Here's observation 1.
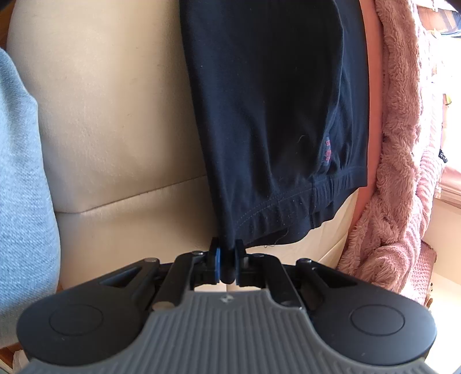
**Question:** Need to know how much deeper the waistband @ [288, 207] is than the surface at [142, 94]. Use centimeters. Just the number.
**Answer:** 9.2

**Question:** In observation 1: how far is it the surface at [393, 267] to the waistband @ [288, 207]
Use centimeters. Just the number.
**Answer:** 31.1

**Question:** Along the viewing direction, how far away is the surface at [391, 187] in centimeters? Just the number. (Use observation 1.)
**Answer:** 38.5

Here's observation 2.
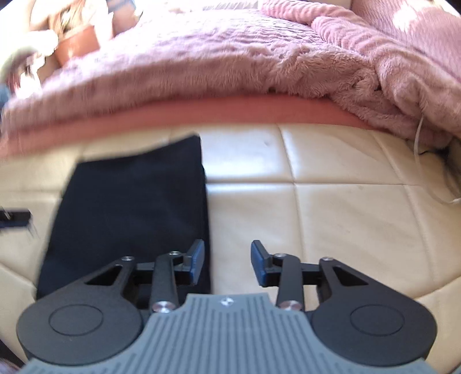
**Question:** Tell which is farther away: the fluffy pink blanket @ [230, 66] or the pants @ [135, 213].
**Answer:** fluffy pink blanket

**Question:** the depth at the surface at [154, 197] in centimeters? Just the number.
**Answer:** 27.0

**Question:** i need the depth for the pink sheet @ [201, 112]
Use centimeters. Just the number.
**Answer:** 39.2

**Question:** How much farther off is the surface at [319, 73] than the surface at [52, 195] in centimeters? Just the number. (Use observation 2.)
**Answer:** 4.6

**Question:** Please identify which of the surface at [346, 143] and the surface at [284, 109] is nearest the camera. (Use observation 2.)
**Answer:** surface at [346, 143]

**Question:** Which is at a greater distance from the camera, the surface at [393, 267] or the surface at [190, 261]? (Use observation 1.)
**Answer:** surface at [393, 267]

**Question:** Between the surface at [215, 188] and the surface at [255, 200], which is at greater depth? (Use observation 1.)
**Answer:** surface at [255, 200]

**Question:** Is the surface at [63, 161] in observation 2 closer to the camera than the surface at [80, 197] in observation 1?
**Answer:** no

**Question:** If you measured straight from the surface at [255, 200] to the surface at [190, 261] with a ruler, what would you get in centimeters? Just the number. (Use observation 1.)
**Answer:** 10.2

